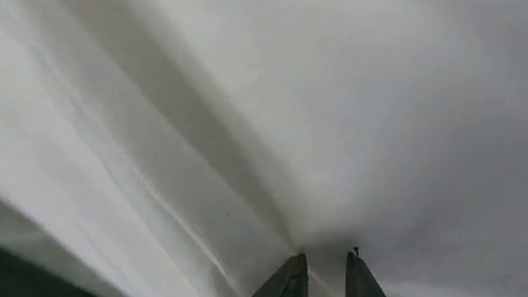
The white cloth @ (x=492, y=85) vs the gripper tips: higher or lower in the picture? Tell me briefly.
In the picture, the white cloth @ (x=492, y=85) appears higher than the gripper tips.

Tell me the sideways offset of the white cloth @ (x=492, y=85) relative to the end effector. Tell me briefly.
33 mm to the right, more or less.

